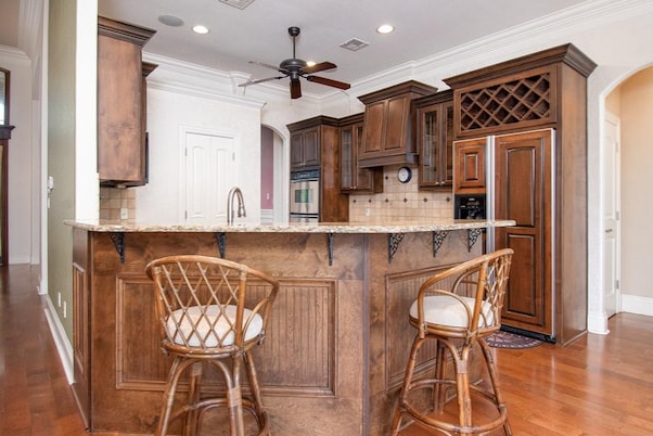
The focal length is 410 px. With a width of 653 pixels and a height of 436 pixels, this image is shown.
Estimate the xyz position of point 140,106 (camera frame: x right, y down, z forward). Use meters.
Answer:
(-1.57, -0.94, 3.46)

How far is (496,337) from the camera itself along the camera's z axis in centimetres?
366

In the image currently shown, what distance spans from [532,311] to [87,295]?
3475mm

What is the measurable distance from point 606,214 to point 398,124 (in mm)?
2409

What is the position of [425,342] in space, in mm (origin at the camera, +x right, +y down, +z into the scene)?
(590, 739, 2424)

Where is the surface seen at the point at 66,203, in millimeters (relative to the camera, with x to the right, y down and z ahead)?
(-1912, -108, 2999)

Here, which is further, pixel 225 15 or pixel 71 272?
pixel 225 15

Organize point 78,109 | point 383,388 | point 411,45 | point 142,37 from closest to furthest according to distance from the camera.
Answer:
point 383,388 < point 78,109 < point 142,37 < point 411,45

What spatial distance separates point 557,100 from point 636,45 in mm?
992

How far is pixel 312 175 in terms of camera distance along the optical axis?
6.25 m

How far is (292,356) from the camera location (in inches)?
80.4

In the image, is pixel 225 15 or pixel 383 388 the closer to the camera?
pixel 383 388

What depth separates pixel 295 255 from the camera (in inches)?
79.5

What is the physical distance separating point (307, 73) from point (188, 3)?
51.9 inches

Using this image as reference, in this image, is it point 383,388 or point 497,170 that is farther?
point 497,170

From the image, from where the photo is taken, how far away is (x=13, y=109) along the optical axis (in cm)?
716

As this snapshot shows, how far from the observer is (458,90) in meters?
4.21

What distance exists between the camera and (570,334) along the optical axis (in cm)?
356

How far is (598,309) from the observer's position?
3.84 m

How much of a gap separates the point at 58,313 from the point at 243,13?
10.9 feet

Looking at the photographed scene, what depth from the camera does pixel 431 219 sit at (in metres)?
5.27

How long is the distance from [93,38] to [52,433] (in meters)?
2.36

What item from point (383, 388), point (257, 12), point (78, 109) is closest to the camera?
point (383, 388)
